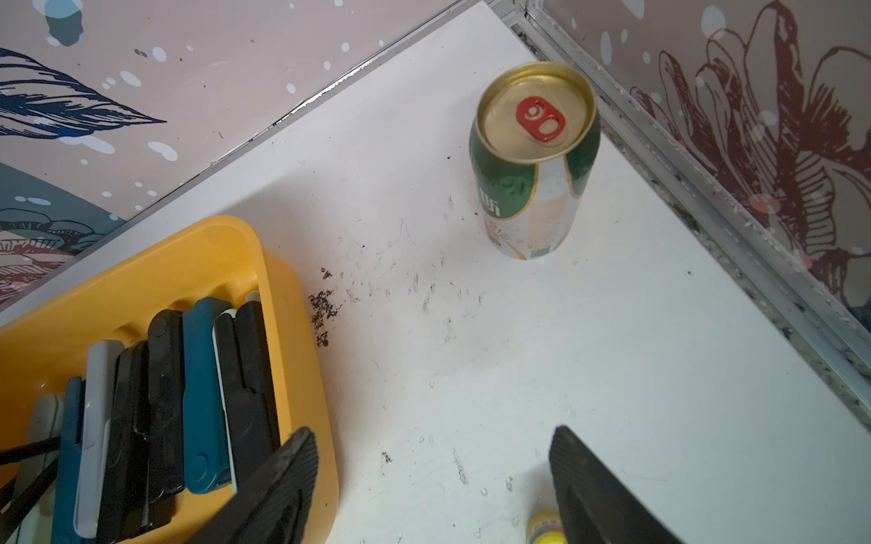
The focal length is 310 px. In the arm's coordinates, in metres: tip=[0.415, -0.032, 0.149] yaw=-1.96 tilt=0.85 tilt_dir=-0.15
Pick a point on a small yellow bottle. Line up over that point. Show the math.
Small yellow bottle: pixel (545, 524)
Spot straight below the gripper: (485, 414)
Gap right in the picture ~ 0.033 m
Gap up in the picture ~ -0.052 m
Picture right, in the arm's axes = (cos(yaw), sin(yaw)) = (cos(-1.96), sin(-1.96)) = (-0.379, -0.925)
Picture up, in the arm's axes = (-sin(yaw), cos(yaw)) = (0.925, -0.379)
Move = gap right * picture right + gap up * picture up = 0.033 * (-0.379, -0.925) + (-0.052) * (0.925, -0.379) = (-0.061, -0.011) m
Goal = tip + move = (0.415, -0.032) + (-0.061, -0.011) = (0.354, -0.043) m
Distance to move = sqrt((-0.061)**2 + (-0.011)**2) = 0.062 m
Already lined up (within 0.02 m)? 0.062 >= 0.02, so no
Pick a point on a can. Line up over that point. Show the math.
Can: pixel (536, 129)
Spot straight below the gripper: (485, 414)
Gap right in the picture ~ 0.044 m
Gap up in the picture ~ 0.120 m
Picture right, in the arm's axes = (cos(yaw), sin(yaw)) = (cos(-1.96), sin(-1.96)) = (-0.379, -0.925)
Picture up, in the arm's axes = (-sin(yaw), cos(yaw)) = (0.925, -0.379)
Move = gap right * picture right + gap up * picture up = 0.044 * (-0.379, -0.925) + 0.120 * (0.925, -0.379) = (0.094, -0.086) m
Goal = tip + move = (0.415, -0.032) + (0.094, -0.086) = (0.509, -0.118) m
Distance to move = sqrt(0.094**2 + (-0.086)**2) = 0.127 m
Already lined up (within 0.02 m)? 0.127 >= 0.02, so no
